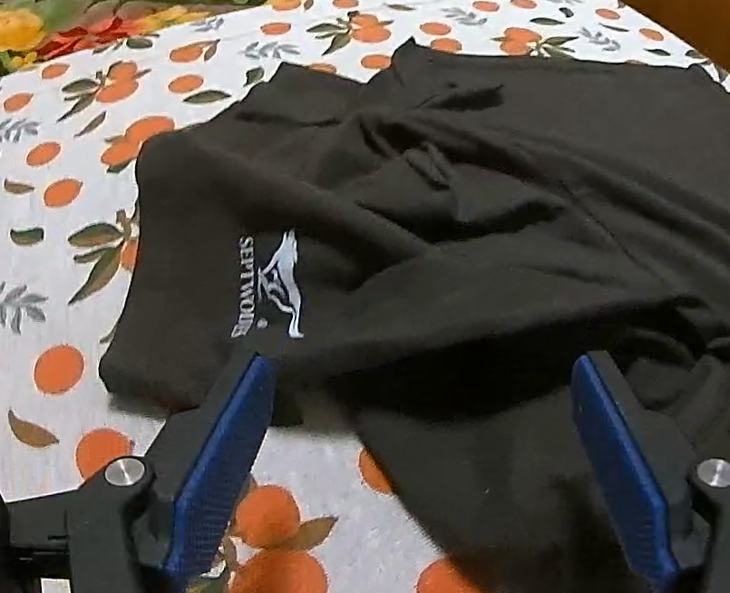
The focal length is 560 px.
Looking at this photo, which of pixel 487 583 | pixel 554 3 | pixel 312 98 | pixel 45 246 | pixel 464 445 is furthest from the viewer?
pixel 554 3

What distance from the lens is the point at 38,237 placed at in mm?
213

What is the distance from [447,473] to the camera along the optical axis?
153 mm

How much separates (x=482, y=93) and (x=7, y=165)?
0.248 m

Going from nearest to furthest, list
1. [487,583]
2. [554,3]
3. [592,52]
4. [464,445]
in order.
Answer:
1. [487,583]
2. [464,445]
3. [592,52]
4. [554,3]

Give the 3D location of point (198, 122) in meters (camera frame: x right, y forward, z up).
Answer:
(-0.084, 0.261, 0.084)

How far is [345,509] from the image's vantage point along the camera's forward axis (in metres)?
0.150

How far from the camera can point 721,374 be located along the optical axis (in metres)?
0.163

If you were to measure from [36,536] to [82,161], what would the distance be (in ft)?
0.713

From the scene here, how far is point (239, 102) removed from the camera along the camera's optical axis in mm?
261

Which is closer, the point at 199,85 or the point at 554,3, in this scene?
the point at 199,85

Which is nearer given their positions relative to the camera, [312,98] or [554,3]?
[312,98]

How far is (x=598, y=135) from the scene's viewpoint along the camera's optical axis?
0.806ft

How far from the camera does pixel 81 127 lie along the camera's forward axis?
0.858ft

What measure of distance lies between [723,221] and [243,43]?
0.282 meters

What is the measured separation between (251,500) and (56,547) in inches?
3.30

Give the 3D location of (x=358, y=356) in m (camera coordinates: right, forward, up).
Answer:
(-0.002, 0.160, -0.017)

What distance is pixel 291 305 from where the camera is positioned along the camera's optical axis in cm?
18.3

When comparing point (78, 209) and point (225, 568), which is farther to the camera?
point (78, 209)

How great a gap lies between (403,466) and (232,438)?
0.071 meters

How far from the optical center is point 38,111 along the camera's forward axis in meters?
0.273

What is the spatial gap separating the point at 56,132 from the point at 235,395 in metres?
0.235

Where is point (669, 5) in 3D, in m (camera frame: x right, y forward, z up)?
(0.769, 1.131, 0.725)
